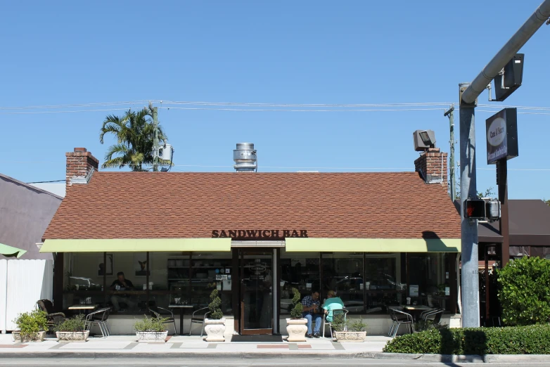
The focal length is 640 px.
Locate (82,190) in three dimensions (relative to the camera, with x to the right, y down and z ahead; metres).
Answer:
(-5.77, 0.20, 19.20)

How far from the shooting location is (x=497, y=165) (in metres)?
13.4

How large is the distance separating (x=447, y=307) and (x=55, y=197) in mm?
16635

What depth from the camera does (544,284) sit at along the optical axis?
1479 cm

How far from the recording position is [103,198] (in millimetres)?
18906

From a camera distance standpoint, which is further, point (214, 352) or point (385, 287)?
point (385, 287)

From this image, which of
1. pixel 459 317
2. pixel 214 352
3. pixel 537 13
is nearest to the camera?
pixel 537 13

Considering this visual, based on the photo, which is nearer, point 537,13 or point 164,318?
point 537,13

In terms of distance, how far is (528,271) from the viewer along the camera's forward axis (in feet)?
49.1

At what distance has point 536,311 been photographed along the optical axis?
48.5 ft

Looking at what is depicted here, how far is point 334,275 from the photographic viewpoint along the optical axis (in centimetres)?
1784

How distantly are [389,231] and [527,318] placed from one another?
13.9 feet

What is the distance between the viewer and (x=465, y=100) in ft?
42.0

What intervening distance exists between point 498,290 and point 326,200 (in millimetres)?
5510

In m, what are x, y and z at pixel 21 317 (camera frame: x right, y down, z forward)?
(-6.41, 3.39, 16.20)

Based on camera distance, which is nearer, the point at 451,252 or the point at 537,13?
the point at 537,13

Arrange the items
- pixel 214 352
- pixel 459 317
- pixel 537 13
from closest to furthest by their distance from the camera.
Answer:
pixel 537 13
pixel 214 352
pixel 459 317

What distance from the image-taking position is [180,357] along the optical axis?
14.5 metres

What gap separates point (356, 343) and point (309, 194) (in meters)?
5.19

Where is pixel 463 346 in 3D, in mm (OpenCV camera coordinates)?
(3941, 3413, 13367)

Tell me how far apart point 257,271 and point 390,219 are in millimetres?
4058

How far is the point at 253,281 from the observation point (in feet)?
57.6

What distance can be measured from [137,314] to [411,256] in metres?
7.71
